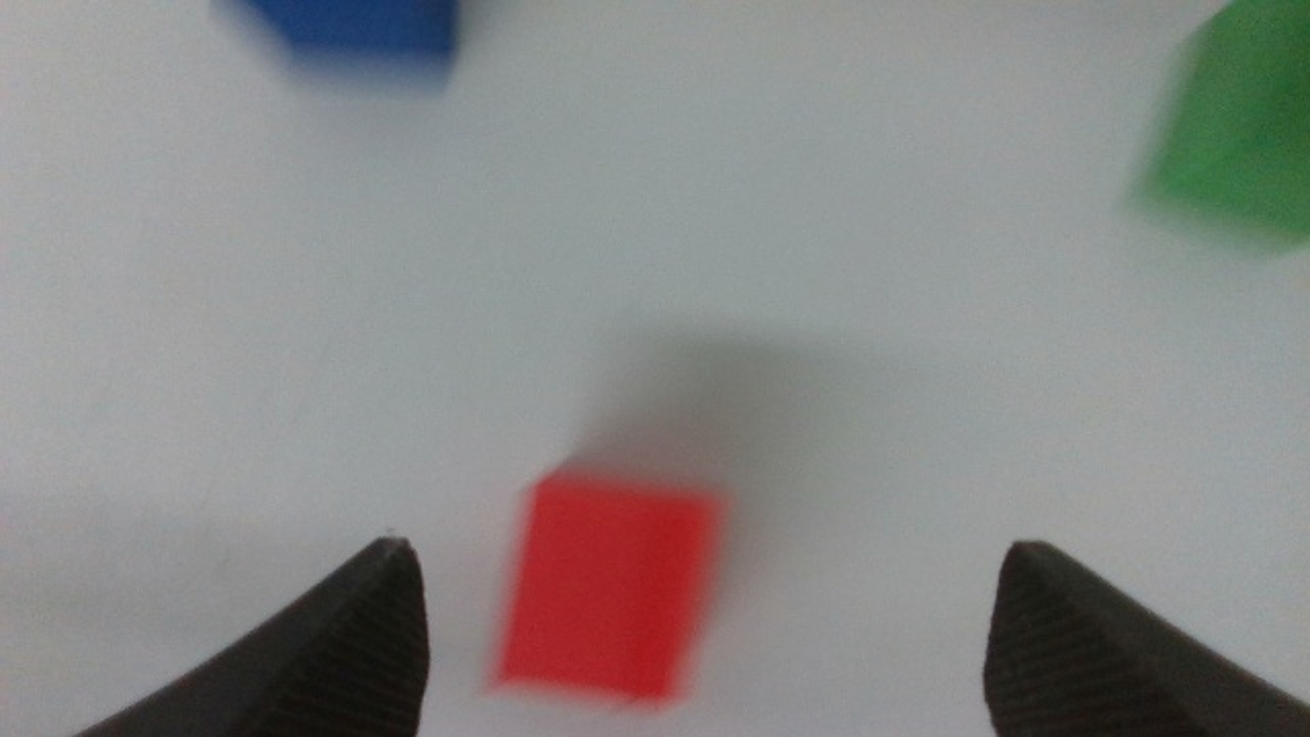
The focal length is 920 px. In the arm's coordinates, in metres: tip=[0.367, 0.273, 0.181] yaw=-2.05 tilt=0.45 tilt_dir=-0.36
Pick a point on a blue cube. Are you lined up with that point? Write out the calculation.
Blue cube: at (351, 31)
Where the gripper would land: (709, 533)
Offset right in the image ≈ -0.102 m
Offset up in the image ≈ 0.138 m
Image right, in the arm's axes = (cos(yaw), sin(yaw)) = (cos(-2.05), sin(-2.05)) = (-0.461, -0.887)
Image up, in the arm's axes = (-sin(yaw), cos(yaw)) = (0.887, -0.461)
Move = offset right × image right + offset up × image up = -0.102 × (-0.461, -0.887) + 0.138 × (0.887, -0.461) = (0.169, 0.027) m
Goal = tip + move = (0.367, 0.273) + (0.169, 0.027) = (0.536, 0.300) m
Distance to move = √(0.169² + 0.027²) = 0.171 m
Lined up (within 0.02 m)? 0.171 ≥ 0.02, so no
